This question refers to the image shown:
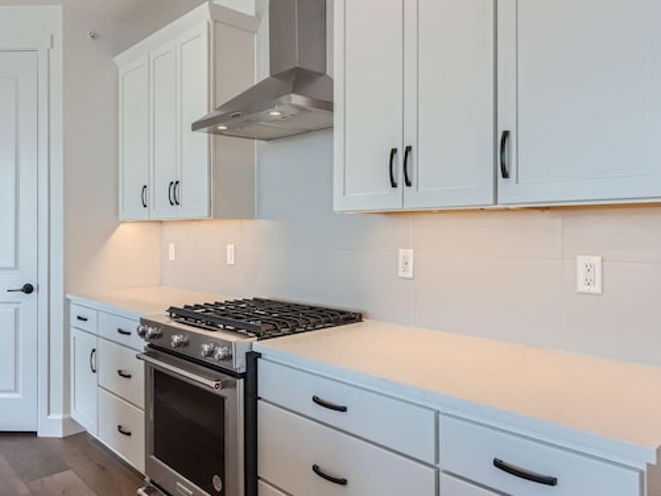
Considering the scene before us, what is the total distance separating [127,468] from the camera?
2.93 metres

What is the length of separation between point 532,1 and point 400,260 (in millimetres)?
1101

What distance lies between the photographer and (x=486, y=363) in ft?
5.42

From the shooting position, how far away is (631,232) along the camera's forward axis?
1.62 metres

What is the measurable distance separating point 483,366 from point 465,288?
0.47 m

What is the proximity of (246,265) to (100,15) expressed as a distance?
1.96m

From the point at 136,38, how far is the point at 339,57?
2.21m

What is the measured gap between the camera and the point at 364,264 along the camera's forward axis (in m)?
2.40

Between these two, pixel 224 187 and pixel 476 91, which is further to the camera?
pixel 224 187

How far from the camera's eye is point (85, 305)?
3.14 meters

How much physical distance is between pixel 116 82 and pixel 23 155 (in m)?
0.76

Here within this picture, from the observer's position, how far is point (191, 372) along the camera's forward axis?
210 cm

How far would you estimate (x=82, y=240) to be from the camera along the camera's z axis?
338cm

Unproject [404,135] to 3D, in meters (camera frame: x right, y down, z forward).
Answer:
(0.25, -0.39, 1.82)

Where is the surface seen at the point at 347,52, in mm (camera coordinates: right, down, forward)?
(66, -752, 2020)

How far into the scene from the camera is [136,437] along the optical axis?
8.80 ft

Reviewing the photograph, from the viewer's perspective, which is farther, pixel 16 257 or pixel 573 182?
pixel 16 257

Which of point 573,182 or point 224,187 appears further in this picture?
point 224,187

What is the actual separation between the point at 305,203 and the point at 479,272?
3.33 feet

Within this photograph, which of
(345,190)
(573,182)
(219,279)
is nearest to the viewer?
(573,182)

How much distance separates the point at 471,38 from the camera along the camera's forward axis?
1.63 m

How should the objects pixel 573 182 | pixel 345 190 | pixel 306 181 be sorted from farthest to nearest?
pixel 306 181 > pixel 345 190 > pixel 573 182

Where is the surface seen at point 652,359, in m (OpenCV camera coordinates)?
(0.94, 0.33, 1.59)
